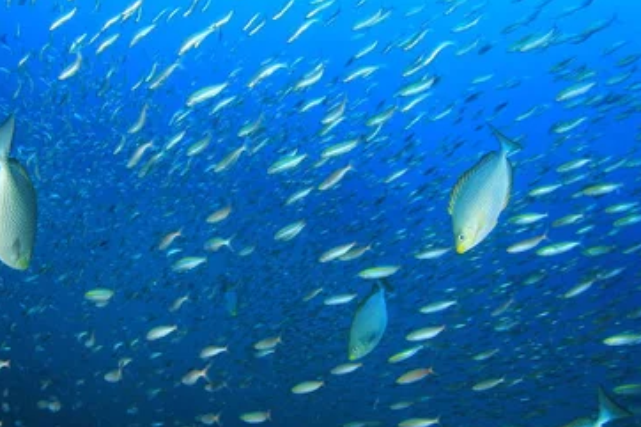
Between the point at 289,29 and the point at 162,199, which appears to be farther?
the point at 289,29

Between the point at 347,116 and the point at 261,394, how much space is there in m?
10.7

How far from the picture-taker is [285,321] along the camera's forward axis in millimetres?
13780

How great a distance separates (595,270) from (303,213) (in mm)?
6813

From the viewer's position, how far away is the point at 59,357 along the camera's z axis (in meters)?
17.5

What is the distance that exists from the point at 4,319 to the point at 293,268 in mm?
7013

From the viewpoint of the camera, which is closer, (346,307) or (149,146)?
(149,146)

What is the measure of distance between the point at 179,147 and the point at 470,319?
7752 millimetres

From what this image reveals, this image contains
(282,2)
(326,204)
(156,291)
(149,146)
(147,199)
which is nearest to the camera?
(149,146)

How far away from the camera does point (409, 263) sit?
607 inches

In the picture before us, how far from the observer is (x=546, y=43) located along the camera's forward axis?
951 centimetres

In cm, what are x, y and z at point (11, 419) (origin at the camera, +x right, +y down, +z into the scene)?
(-795, 530, 1555)

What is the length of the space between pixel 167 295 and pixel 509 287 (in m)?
10.6

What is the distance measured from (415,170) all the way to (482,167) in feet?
73.0

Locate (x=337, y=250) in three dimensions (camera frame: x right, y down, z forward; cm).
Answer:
(19, 46, 793)

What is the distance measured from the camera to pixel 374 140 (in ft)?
36.8

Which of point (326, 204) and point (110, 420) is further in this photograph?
point (110, 420)

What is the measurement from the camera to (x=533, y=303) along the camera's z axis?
12.2 m

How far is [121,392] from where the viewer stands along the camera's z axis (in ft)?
58.9

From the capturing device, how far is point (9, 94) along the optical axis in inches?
711

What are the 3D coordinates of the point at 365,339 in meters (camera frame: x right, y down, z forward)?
(0.31, 0.89, 4.60)

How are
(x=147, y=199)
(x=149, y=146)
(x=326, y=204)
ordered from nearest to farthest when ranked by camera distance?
(x=149, y=146), (x=326, y=204), (x=147, y=199)

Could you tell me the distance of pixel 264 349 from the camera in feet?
30.1
